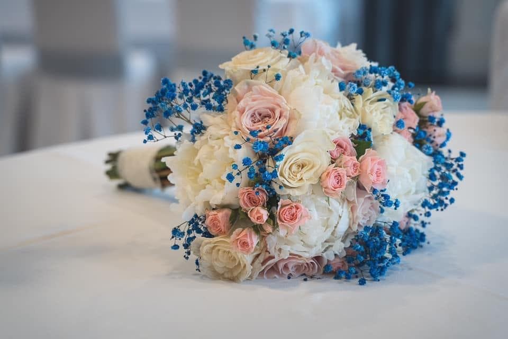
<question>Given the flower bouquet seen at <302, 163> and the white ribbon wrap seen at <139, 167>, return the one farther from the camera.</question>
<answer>white ribbon wrap</answer>
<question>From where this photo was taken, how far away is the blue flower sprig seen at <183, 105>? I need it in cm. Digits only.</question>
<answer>70.6</answer>
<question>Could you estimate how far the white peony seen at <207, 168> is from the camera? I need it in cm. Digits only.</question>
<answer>67.8</answer>
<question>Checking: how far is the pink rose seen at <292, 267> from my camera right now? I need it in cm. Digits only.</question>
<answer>69.8</answer>
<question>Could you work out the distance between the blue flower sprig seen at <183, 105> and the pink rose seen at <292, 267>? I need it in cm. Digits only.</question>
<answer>15.9</answer>
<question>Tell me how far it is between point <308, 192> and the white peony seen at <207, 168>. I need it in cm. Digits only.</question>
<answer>8.1</answer>
